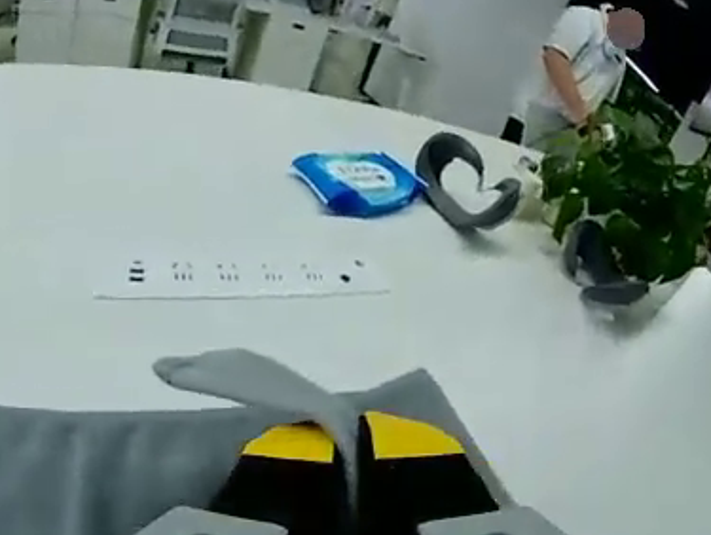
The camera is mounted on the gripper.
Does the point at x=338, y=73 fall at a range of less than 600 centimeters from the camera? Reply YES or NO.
YES
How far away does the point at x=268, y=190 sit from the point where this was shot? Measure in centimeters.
48.4 centimeters
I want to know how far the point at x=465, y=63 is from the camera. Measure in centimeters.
274.5 centimeters
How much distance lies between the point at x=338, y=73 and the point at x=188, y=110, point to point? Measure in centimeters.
330.3 centimeters
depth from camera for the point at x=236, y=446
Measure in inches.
9.3 inches
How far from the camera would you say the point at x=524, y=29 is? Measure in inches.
108.6 inches
